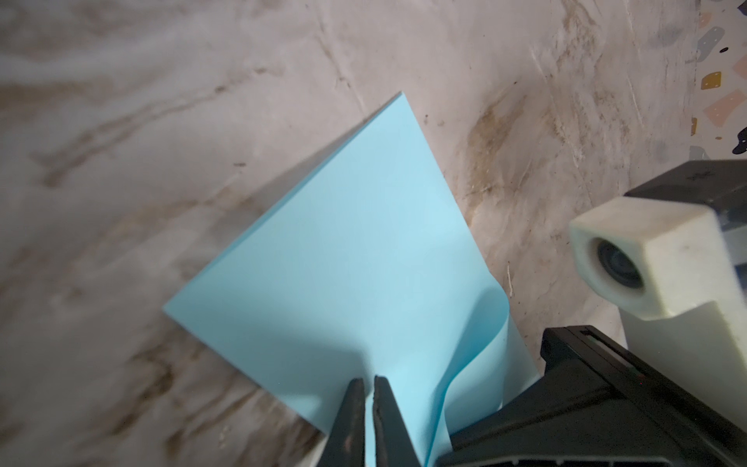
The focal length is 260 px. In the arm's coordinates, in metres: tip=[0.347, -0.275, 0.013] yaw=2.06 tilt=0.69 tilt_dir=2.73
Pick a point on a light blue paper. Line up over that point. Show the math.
Light blue paper: at (354, 287)
Going straight down, the gripper lands at: (359, 392)
Error right in the image: about -0.003 m
Error up in the image: about 0.037 m
Image right, in the arm's axes = (cos(yaw), sin(yaw)) = (cos(2.06), sin(2.06)) = (-0.470, 0.883)
Image up, in the arm's axes = (-sin(yaw), cos(yaw)) = (-0.883, -0.470)
Move = error right * image right + error up * image up = -0.003 * (-0.470, 0.883) + 0.037 * (-0.883, -0.470) = (-0.031, -0.020) m
New position = tip + move = (0.347, -0.275) + (-0.031, -0.020) = (0.316, -0.295) m
Distance to move = sqrt((-0.031)^2 + (-0.020)^2) = 0.037 m
Lined up before moving (within 0.02 m)? 0.037 >= 0.02, so no
